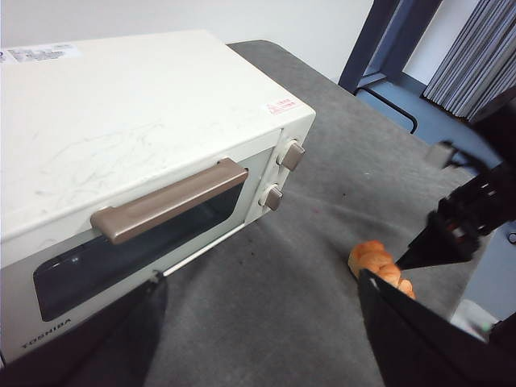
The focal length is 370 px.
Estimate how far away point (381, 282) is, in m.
0.105
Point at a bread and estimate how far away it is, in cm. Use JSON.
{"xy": [379, 264], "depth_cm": 49.9}
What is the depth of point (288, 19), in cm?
112.8
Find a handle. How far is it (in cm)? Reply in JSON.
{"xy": [170, 201], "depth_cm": 28.5}
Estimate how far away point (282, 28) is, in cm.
113.4
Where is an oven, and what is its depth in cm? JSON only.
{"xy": [122, 145], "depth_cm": 29.7}
